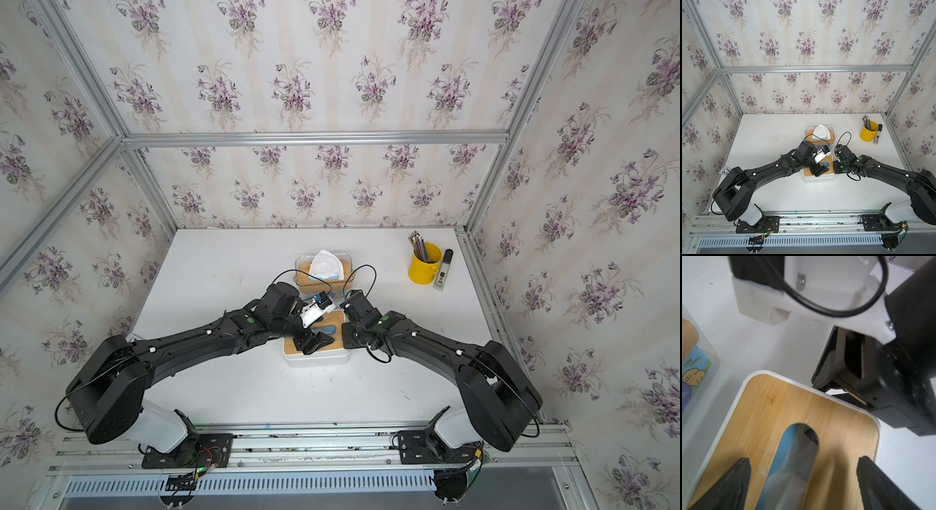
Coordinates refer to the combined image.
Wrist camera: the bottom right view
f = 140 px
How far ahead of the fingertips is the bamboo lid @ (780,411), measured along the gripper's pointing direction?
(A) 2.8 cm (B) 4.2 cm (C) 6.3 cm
A
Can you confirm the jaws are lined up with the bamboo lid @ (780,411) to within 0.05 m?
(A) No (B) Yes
B
